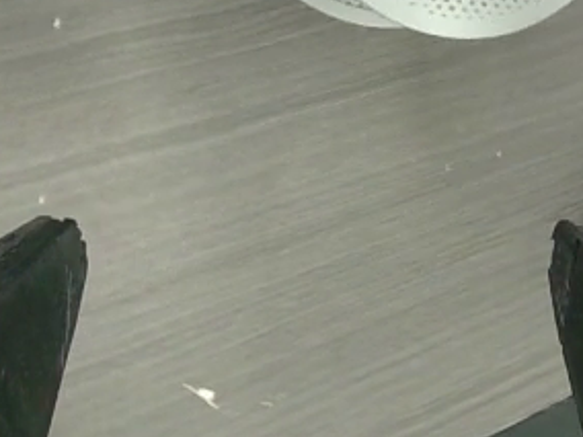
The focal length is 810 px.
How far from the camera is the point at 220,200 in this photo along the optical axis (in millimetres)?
375

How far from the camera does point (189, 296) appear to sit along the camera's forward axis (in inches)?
15.03

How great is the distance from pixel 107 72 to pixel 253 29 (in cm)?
6.7

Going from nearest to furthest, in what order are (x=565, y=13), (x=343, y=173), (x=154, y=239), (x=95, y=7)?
(x=95, y=7)
(x=154, y=239)
(x=343, y=173)
(x=565, y=13)

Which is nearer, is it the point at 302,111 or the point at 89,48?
the point at 89,48

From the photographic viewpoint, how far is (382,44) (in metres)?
0.387

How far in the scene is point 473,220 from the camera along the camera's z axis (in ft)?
1.444

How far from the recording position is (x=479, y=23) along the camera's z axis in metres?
0.327

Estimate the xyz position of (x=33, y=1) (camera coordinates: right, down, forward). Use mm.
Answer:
(-102, -86, 317)

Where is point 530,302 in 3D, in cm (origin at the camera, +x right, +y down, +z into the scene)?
(14.1, 4.9, 47.5)

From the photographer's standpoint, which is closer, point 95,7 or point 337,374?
point 95,7

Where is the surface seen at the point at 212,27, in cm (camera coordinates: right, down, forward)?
(-3.4, -8.4, 34.9)

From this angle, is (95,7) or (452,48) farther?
(452,48)

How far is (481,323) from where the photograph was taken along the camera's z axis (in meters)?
0.463

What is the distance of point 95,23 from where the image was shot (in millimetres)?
329

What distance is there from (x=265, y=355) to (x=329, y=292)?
0.145ft

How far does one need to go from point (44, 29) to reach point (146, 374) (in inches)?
6.40

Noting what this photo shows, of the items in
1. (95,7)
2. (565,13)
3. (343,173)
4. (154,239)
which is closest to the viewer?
(95,7)

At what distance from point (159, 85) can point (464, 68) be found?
0.162 metres

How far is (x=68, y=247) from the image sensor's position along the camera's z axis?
14.3 centimetres

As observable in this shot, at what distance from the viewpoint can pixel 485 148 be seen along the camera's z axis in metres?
0.430

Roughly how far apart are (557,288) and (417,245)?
0.933 ft

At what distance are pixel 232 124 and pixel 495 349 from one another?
21.6cm
